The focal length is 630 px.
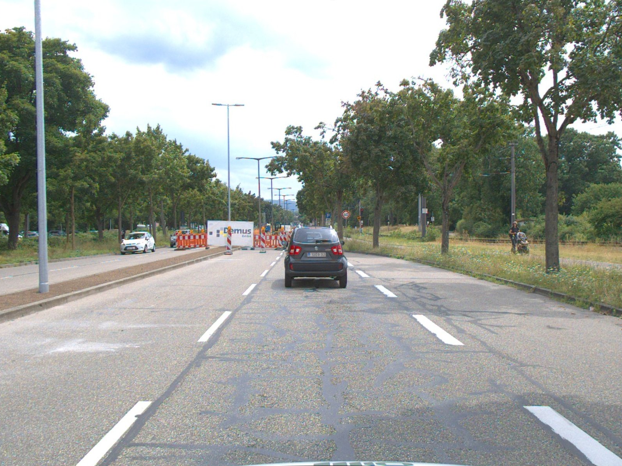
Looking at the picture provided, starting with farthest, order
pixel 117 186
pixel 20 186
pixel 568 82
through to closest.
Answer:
pixel 117 186 → pixel 20 186 → pixel 568 82

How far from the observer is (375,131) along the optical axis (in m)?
37.7

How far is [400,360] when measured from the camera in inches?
293

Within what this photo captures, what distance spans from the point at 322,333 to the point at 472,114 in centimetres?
1962

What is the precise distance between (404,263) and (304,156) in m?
22.8

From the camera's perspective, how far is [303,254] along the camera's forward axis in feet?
51.0

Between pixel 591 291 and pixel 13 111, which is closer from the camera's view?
pixel 591 291

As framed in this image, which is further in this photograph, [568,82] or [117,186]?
[117,186]

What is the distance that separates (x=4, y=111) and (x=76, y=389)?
1486 inches

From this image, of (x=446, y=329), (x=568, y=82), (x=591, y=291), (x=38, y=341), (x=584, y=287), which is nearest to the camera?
(x=38, y=341)

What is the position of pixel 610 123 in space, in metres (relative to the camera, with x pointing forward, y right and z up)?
(19.49, 9.45, 3.29)

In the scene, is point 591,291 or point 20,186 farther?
point 20,186

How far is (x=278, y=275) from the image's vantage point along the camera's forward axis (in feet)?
67.9

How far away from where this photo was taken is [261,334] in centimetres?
924

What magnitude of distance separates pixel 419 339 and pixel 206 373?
3404mm

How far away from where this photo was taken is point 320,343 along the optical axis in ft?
27.9

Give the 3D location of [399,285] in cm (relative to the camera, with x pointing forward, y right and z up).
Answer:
(1732, 245, -139)

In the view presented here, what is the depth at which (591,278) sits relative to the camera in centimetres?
1572

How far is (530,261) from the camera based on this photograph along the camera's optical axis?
68.8ft

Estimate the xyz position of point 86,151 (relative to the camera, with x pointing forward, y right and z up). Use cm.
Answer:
(4101, -1453, 501)

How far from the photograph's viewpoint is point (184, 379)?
6.54 m

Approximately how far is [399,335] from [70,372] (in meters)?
4.59

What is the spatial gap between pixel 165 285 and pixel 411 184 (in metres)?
25.7
